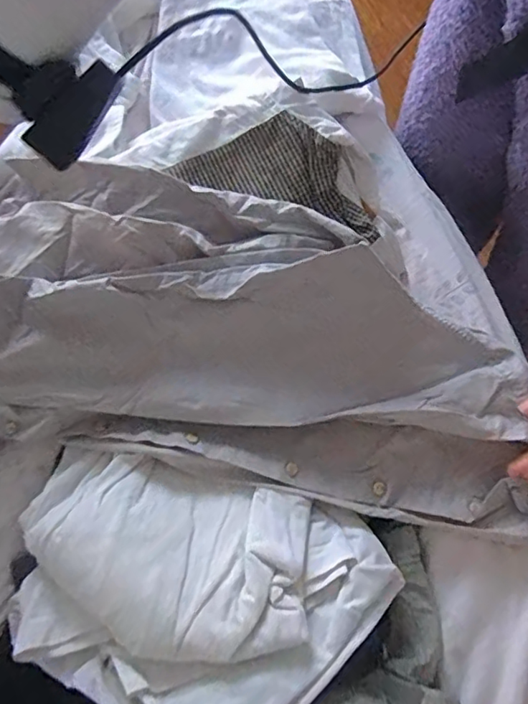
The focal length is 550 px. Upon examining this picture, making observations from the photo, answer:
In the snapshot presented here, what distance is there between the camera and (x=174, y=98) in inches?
24.59

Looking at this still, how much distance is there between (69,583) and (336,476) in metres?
0.23

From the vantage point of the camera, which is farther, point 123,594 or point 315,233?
point 315,233

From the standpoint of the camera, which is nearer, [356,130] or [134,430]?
[134,430]

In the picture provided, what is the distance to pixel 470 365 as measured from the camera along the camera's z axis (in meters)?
0.48

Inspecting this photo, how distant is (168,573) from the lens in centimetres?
43.8

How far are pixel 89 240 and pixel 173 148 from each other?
0.408ft

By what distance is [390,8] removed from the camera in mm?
1670

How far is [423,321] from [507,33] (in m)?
0.25

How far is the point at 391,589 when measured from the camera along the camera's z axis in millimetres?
451

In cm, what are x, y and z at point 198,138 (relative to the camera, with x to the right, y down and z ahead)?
(-6.4, -21.2, 52.3)

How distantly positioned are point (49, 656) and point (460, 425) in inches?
14.38

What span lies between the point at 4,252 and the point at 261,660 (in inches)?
15.91

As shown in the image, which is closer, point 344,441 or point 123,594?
point 123,594

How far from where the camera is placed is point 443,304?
52.7cm

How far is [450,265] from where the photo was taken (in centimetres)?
54.4

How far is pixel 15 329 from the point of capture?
0.48m

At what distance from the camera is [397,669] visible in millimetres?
443

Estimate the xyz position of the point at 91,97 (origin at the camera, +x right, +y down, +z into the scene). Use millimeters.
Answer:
(-106, -157, 326)

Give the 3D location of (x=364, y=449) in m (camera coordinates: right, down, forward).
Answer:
(0.088, 0.083, 0.492)

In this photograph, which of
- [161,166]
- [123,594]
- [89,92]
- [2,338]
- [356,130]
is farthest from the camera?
[356,130]

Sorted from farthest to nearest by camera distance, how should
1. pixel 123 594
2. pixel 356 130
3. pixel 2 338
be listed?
pixel 356 130, pixel 2 338, pixel 123 594

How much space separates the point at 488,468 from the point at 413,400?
0.08 m
